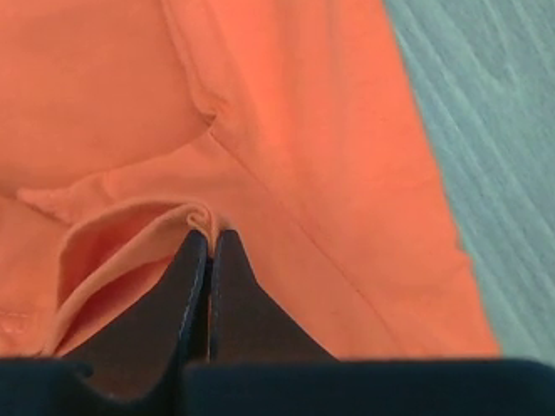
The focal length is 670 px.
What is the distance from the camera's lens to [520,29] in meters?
0.258

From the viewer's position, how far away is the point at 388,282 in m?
0.254

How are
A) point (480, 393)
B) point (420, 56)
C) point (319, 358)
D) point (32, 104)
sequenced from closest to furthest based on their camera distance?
point (480, 393)
point (319, 358)
point (32, 104)
point (420, 56)

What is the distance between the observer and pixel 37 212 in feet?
0.771

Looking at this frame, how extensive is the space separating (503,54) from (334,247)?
0.100 m

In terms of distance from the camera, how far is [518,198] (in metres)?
0.268

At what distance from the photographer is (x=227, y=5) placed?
0.766 ft

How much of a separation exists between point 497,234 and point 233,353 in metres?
0.208

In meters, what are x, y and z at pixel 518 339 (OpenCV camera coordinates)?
(0.097, 0.053, 0.277)

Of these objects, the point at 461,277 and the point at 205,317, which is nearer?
the point at 205,317

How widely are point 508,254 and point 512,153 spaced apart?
0.040 meters

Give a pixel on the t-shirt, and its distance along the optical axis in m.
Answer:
(36, 5), 0.229 m

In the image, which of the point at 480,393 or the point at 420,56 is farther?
the point at 420,56

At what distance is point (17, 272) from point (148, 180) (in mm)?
59

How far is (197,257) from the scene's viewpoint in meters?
0.127

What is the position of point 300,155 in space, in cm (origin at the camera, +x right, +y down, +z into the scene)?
(0.8, -2.0, 24.2)

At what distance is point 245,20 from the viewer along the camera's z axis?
0.235 meters

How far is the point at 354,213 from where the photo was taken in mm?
248
